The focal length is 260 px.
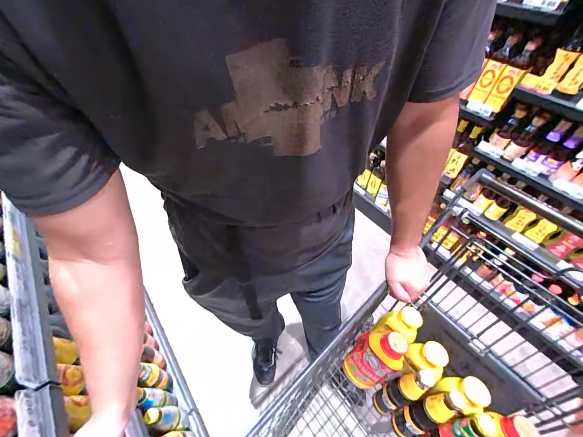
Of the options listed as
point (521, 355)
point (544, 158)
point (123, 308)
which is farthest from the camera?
point (544, 158)

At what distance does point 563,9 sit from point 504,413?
1054 mm

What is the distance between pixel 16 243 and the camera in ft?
1.73

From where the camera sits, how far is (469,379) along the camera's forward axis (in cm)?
54.8

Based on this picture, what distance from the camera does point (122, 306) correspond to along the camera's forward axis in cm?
31.7

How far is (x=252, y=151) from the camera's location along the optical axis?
27.0cm

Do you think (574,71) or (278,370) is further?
(278,370)

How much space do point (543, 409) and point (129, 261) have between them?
2.643 feet

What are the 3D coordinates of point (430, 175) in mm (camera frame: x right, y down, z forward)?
(202, -63, 374)

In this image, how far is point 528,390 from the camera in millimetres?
523

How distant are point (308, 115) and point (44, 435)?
20.03 inches

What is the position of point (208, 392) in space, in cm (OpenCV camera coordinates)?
(-32.9, 69.2, 102.5)

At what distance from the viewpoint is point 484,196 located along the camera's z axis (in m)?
1.14

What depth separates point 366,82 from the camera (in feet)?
0.79

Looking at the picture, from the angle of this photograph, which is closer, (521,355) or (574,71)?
(521,355)

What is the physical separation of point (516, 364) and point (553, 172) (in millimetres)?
731

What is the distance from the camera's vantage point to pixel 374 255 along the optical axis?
1462 mm

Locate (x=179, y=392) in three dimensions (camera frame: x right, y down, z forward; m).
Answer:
(-0.390, 0.609, 0.901)

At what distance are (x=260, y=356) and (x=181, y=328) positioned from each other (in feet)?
1.20

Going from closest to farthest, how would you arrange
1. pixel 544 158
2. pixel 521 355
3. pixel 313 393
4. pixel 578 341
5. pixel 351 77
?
pixel 351 77 → pixel 521 355 → pixel 313 393 → pixel 544 158 → pixel 578 341

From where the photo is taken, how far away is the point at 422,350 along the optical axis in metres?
0.59

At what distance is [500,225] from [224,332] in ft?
4.36
